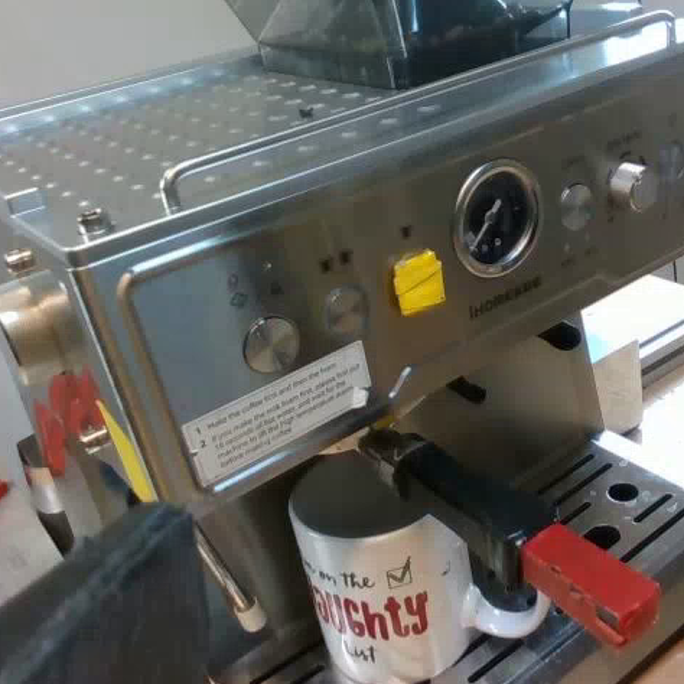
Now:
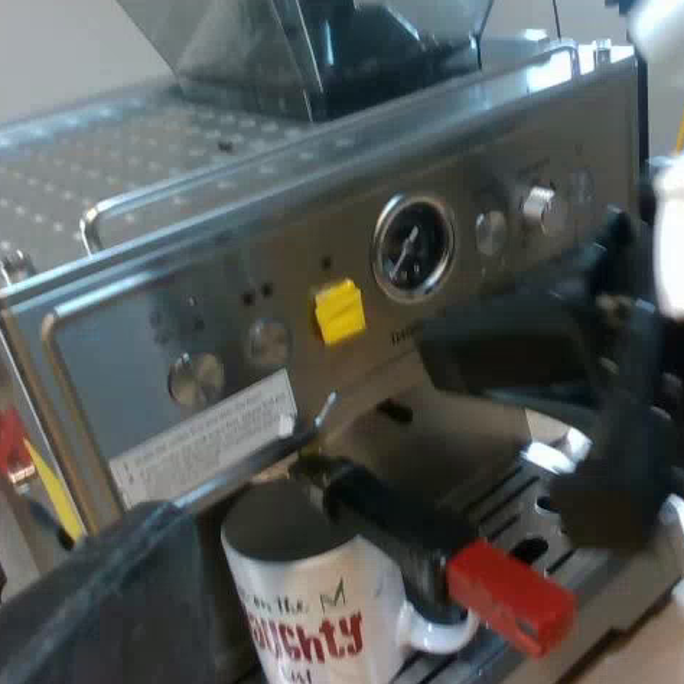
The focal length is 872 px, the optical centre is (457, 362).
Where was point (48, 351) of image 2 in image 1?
[124, 310]
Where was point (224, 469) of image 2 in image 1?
[295, 439]
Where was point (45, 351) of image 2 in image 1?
[121, 310]
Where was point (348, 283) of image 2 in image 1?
[428, 254]
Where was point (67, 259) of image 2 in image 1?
[145, 217]
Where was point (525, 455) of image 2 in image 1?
[596, 442]
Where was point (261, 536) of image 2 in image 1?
[330, 510]
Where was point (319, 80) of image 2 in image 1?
[404, 46]
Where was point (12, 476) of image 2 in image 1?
[83, 439]
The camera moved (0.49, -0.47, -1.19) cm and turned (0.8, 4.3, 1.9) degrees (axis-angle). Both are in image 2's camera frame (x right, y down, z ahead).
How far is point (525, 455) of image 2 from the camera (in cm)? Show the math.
Match in image 1: (596, 442)
Lens distortion: small
Corrected for the turn = (596, 442) rotated by (-0.8, -4.3, -1.9) degrees = (532, 450)
Shift in x = 532 − 525 = 7 px, too small to triangulate
Depth by eye ≈ 61.0 cm
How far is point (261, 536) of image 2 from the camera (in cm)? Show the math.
Match in image 1: (330, 510)
Lens distortion: small
Corrected for the turn = (330, 510) rotated by (-0.8, -4.3, -1.9) degrees = (267, 530)
Shift in x = 267 − 261 = 6 px, too small to triangulate
Depth by eye ≈ 41.9 cm
